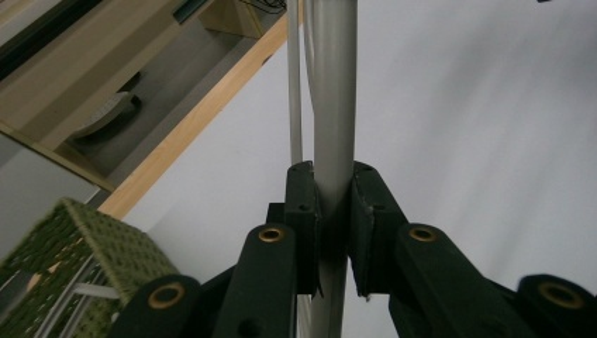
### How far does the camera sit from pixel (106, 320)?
14.1in

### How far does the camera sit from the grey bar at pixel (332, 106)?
3.3in

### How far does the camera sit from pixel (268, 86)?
19.5in

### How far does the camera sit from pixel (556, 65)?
13.3in

